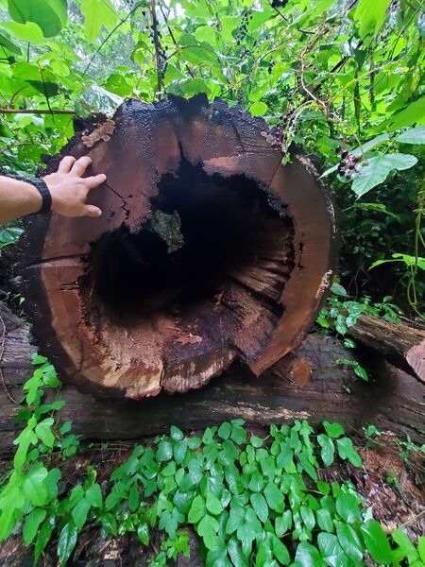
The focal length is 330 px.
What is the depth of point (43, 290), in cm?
66.5
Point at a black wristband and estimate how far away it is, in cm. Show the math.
Position in the image: (40, 189)
Edge pixels: (21, 175), (51, 208)
Size in pixels = sqrt((51 - 21)^2 + (208 - 175)^2) = 45 px
True size ≈ 8.1 cm
Distance = focal length * true size / size in pixels = 330 * 8.1 / 45 = 59.4 cm
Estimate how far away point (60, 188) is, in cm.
59.9
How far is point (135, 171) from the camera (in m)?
0.688
